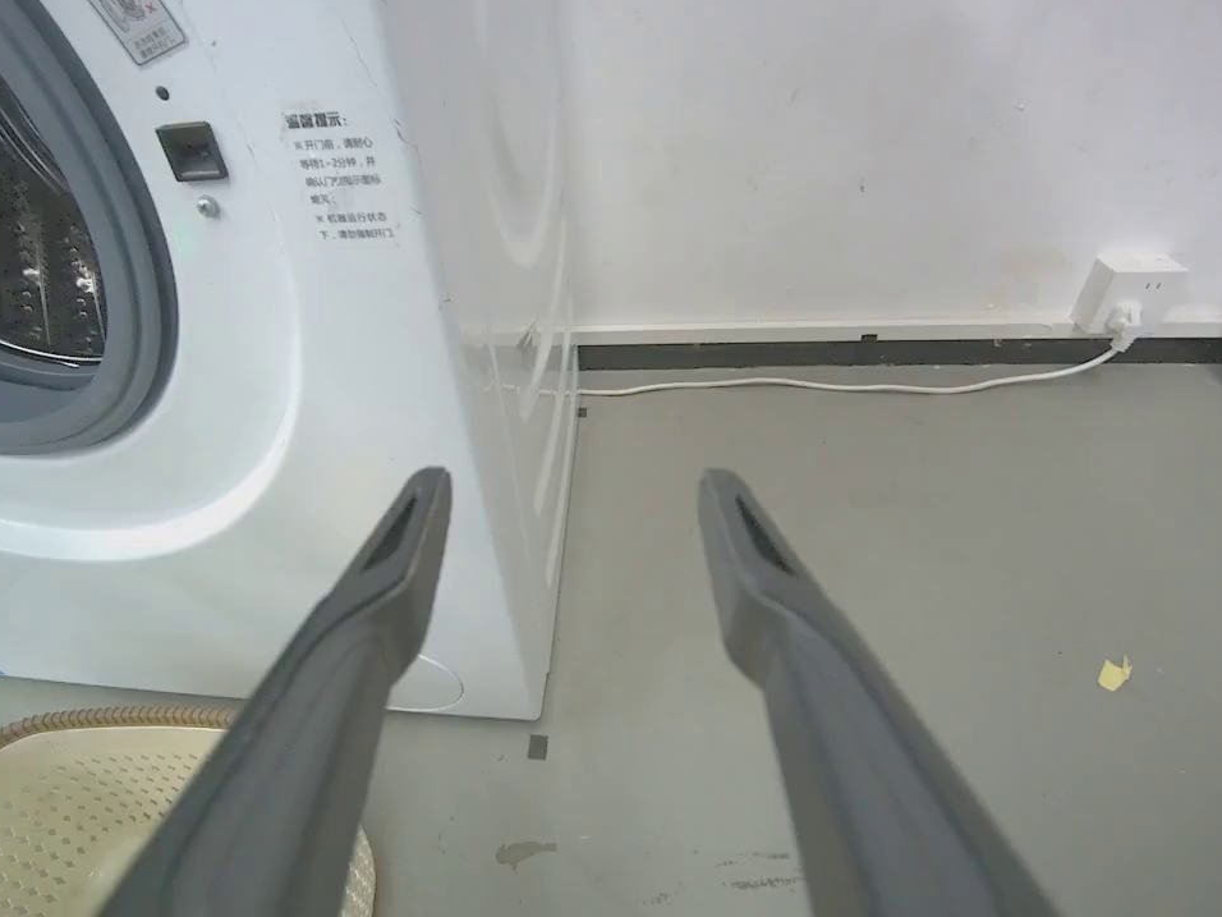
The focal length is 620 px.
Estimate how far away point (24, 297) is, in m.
0.479
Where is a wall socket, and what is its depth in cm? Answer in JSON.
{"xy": [1131, 279], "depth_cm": 73.0}
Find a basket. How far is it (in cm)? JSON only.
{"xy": [46, 803], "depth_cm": 45.2}
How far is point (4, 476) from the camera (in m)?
0.409
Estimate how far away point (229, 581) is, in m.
0.423
